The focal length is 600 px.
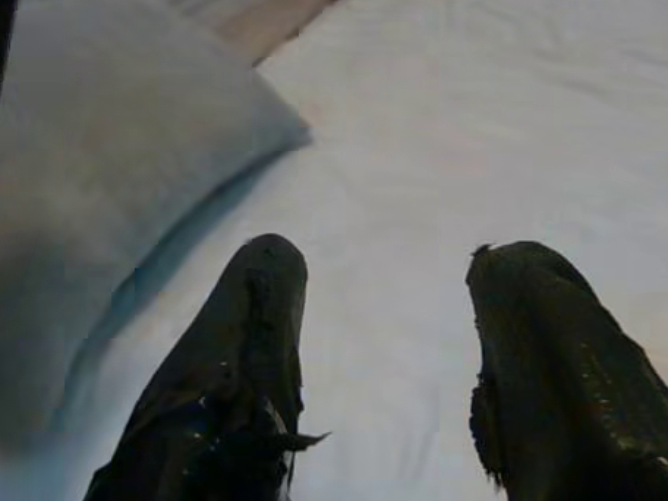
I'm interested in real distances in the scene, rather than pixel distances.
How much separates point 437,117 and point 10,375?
1.485ft

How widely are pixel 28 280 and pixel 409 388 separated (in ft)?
0.709

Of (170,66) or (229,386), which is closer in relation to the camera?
(229,386)

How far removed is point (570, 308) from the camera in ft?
0.243

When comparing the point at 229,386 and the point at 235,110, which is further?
the point at 235,110

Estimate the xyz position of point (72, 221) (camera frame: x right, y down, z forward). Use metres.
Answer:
(-0.157, -0.017, 0.359)

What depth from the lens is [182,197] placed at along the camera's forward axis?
1.450ft

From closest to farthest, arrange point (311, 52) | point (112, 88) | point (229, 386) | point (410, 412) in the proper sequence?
1. point (229, 386)
2. point (410, 412)
3. point (112, 88)
4. point (311, 52)

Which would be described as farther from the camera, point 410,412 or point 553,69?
point 553,69

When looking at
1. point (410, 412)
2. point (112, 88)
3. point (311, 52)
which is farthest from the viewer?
point (311, 52)

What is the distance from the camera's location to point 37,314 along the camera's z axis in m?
0.333

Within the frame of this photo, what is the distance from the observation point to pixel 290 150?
0.593 m

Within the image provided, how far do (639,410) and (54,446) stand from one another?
0.346 m

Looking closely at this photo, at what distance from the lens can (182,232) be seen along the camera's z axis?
489mm

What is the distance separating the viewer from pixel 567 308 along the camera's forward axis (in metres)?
0.074

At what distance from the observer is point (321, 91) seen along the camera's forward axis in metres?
0.727

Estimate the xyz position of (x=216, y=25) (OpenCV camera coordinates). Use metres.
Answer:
(-0.164, -0.311, 0.813)

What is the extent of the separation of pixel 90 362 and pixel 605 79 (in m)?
0.582

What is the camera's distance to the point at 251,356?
0.071 metres

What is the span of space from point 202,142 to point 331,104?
0.255 meters

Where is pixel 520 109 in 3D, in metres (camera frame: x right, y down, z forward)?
(0.193, -0.146, 0.606)

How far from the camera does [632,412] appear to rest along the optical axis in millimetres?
61

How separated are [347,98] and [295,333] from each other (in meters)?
0.639
